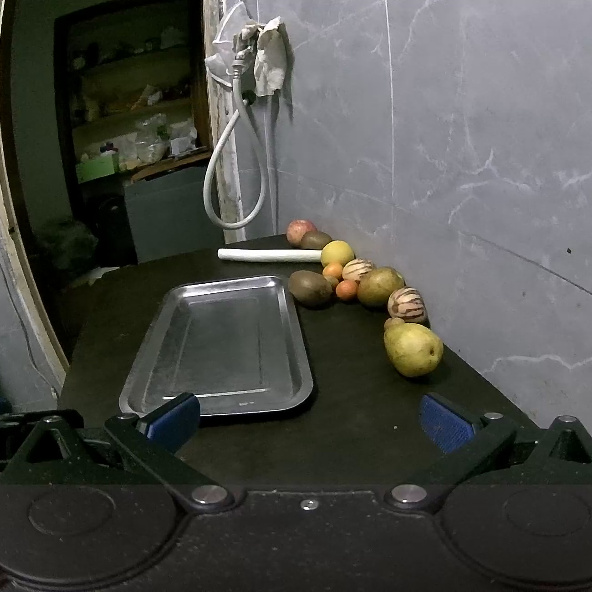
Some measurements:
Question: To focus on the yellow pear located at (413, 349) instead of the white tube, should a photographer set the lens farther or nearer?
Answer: Nearer

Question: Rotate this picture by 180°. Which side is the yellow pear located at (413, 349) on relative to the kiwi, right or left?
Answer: Left

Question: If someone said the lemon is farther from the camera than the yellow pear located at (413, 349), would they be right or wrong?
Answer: Right

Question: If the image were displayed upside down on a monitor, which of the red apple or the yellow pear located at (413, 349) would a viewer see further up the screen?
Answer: The yellow pear

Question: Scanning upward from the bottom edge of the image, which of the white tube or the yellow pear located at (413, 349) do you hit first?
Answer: The yellow pear

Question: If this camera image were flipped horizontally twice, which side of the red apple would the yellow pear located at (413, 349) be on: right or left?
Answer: Right

